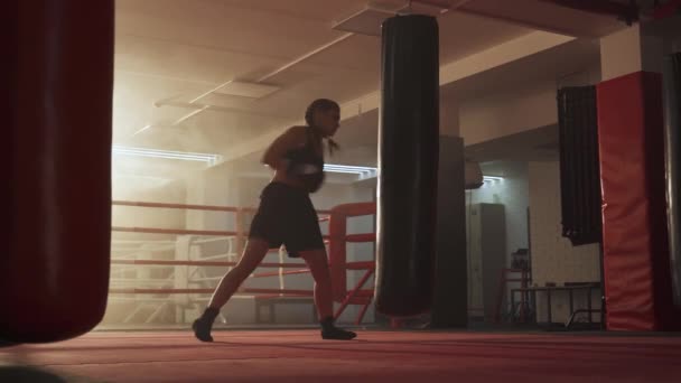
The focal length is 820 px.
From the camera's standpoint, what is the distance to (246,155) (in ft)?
35.6

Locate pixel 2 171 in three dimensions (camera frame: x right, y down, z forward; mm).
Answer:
(-571, -33, 1391)

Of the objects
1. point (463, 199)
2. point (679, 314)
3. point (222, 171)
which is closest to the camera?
point (679, 314)

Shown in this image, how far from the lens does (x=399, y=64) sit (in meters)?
3.14

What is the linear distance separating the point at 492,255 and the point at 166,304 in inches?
195

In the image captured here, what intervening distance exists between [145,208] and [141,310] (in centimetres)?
247

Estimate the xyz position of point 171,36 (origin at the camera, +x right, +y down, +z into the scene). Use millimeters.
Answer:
(-1359, -1250, 6633)

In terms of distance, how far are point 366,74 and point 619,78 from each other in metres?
2.82

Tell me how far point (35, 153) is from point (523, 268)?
400 inches

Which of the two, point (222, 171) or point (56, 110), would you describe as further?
point (222, 171)

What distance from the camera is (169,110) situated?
9.13 m

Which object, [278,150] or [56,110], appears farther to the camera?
[278,150]

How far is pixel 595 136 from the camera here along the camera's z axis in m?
5.95

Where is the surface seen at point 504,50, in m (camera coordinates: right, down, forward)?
(1.36, -1.17, 6.83)

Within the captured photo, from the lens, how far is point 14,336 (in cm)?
141

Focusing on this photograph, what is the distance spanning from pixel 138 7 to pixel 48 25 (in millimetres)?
4740

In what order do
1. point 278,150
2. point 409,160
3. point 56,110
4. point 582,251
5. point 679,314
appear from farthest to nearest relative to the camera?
point 582,251, point 679,314, point 278,150, point 409,160, point 56,110

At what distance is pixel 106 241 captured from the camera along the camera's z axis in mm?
1462

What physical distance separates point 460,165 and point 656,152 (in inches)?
87.9

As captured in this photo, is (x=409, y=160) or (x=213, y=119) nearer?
(x=409, y=160)

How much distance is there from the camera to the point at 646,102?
537 centimetres

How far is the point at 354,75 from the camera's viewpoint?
25.7ft

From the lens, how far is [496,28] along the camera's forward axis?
6434mm
